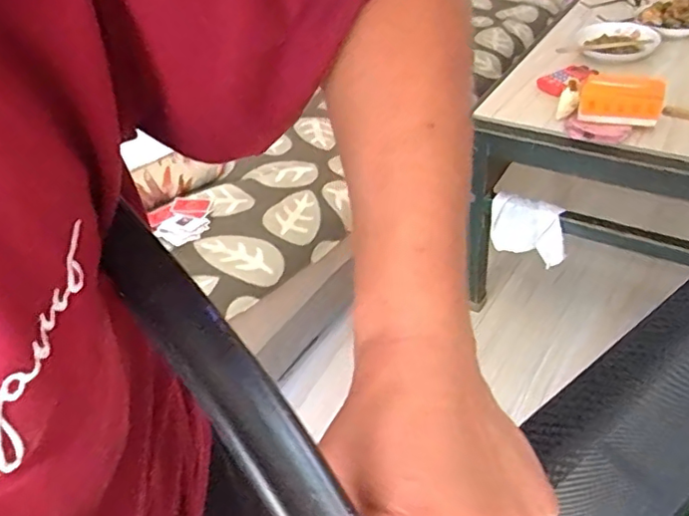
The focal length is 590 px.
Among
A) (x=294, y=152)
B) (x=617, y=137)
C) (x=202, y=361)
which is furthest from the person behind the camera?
(x=294, y=152)

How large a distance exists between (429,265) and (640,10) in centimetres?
154.8

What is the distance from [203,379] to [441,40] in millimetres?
167

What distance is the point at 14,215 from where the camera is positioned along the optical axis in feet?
0.51

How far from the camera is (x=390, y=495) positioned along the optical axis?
18.5cm

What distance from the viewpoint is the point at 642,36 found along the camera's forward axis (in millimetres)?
1341

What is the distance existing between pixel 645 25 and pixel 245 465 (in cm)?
155.3

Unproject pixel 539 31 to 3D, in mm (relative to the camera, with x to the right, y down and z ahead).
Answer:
(712, -826, 2095)

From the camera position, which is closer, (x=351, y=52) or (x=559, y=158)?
(x=351, y=52)

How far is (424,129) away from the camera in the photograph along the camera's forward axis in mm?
239

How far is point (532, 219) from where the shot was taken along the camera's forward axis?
124.9 cm

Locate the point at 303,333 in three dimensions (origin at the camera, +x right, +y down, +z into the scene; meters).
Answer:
(-0.104, 0.194, 1.520)

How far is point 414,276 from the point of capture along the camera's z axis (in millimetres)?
226

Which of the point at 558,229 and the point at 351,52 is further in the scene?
the point at 558,229

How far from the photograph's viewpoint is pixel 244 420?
170 mm

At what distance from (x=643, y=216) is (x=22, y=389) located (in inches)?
65.28

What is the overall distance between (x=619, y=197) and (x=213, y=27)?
5.104ft

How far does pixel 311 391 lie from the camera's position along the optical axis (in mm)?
1486

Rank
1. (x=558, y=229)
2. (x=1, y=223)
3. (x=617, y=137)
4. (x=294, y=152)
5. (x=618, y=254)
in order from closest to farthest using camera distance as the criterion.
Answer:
(x=1, y=223) < (x=617, y=137) < (x=558, y=229) < (x=294, y=152) < (x=618, y=254)

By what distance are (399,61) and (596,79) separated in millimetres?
1055

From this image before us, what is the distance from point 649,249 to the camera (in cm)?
115.4

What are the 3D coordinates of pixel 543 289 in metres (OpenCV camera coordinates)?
(0.571, 0.090, 1.645)
